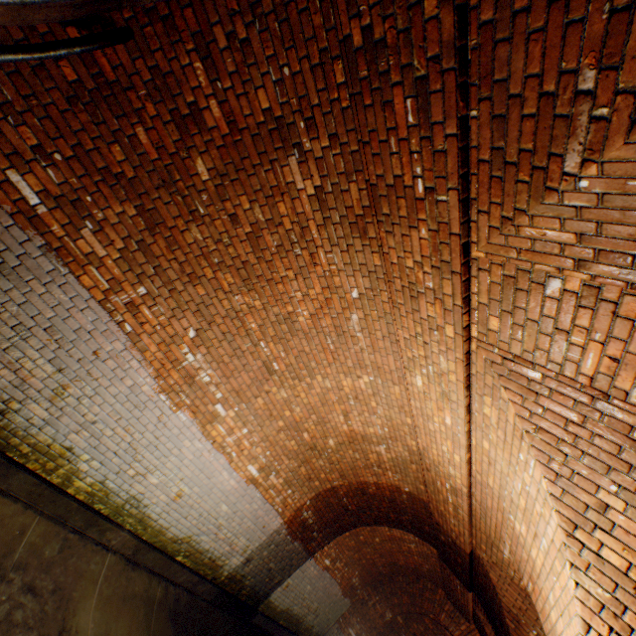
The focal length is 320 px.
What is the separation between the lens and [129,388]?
3.94 metres

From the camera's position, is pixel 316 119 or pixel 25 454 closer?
pixel 316 119

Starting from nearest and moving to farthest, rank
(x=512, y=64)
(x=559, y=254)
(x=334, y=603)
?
1. (x=512, y=64)
2. (x=559, y=254)
3. (x=334, y=603)

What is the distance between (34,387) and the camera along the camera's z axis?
11.1ft

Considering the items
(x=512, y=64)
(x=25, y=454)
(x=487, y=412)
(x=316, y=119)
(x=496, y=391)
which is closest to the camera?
(x=512, y=64)

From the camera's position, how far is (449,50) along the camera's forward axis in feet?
5.31

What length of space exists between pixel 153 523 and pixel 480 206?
5986 mm

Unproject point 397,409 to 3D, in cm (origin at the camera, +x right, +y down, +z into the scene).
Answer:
(120, 140, 485)

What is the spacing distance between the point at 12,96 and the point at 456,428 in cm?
519

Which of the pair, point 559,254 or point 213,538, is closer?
point 559,254

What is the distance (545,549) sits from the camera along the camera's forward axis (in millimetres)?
2863

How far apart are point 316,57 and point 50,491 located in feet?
17.2

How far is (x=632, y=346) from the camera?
1.81m

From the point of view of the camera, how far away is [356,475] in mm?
6797

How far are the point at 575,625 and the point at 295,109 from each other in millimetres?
4516

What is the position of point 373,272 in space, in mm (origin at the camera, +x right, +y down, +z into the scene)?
(585, -479, 3371)

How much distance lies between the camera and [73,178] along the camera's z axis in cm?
292

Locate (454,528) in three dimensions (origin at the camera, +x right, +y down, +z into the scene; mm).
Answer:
(2444, 3759, 5688)

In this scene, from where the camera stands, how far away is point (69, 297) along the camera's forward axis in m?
3.26

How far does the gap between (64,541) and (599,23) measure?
616cm

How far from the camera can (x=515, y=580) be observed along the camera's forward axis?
511cm

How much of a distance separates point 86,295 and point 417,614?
13.6m

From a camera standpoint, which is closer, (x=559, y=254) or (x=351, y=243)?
(x=559, y=254)
